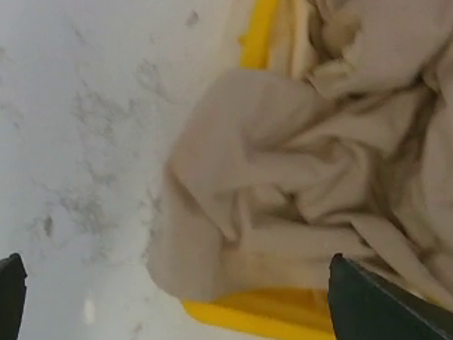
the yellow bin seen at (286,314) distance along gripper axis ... 82 millimeters
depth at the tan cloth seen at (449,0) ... 287 millimeters
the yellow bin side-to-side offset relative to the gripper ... Right: 69 millimeters
